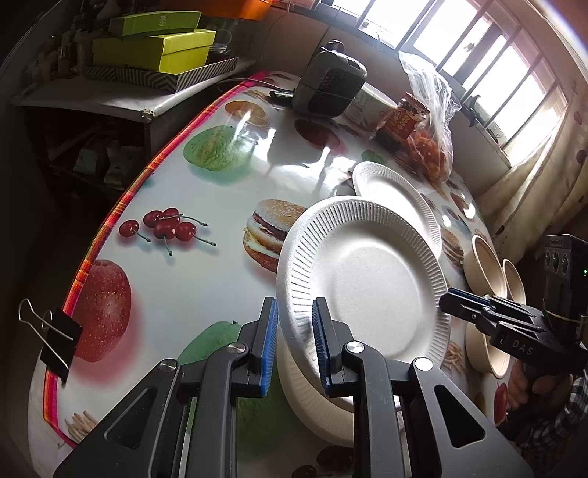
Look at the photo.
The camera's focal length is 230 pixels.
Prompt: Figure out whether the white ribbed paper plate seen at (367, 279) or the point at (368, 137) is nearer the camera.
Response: I'd say the white ribbed paper plate seen at (367, 279).

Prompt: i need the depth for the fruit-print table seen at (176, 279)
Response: I'd say 15.2 centimeters.

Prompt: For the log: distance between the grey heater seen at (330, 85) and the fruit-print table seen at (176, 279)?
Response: Approximately 35.4 centimeters.

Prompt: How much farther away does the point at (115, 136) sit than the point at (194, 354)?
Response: Roughly 28.7 centimeters.

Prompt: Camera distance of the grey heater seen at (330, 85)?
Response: Roughly 29.6 centimeters from the viewpoint.

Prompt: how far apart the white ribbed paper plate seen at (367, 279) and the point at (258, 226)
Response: Looks like 10.5 centimeters.

